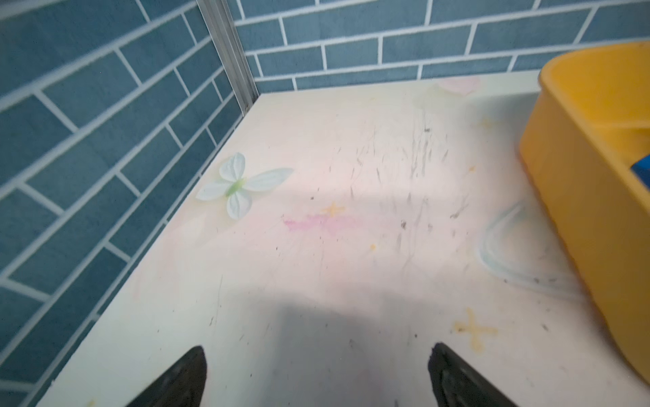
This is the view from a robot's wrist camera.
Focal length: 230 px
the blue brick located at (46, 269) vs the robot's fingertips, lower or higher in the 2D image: higher
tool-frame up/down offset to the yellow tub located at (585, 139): up 68 mm
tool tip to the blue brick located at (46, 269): 289 mm
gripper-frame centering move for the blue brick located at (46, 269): left 259 mm / down 48 mm
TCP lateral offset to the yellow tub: right 162 mm
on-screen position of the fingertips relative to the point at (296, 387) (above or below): above
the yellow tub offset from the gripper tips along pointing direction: 79 mm
